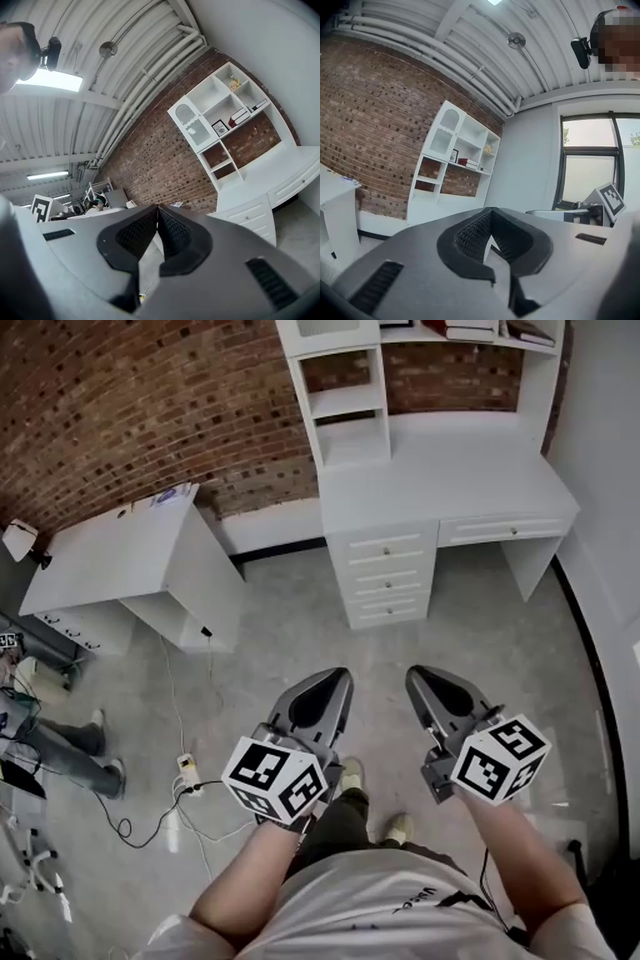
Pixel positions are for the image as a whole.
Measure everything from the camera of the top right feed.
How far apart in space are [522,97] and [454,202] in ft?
7.71

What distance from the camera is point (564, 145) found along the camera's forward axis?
1233 mm

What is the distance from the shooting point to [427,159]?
1.19m

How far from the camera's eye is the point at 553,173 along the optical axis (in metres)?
1.04

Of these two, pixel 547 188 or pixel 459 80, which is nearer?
pixel 547 188

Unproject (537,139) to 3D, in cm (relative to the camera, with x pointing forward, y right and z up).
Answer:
(135.8, 92.3, 33.7)

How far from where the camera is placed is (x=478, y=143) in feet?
4.82

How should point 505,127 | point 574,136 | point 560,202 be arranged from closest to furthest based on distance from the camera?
1. point 560,202
2. point 574,136
3. point 505,127

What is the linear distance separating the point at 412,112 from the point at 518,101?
185.5 centimetres

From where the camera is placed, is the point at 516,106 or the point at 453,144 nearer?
the point at 453,144

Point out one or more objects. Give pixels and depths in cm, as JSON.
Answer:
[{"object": "hutch", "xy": [455, 156], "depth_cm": 134.0}]

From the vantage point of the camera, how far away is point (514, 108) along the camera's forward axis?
5.129 ft

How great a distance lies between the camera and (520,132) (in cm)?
165.9

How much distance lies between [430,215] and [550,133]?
1.85 m

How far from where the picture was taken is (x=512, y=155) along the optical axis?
5.280ft

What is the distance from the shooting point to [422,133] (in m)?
1.15

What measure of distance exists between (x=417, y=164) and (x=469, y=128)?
35.96 inches

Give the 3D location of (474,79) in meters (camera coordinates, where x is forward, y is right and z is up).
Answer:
(1.221, -0.111, 1.259)
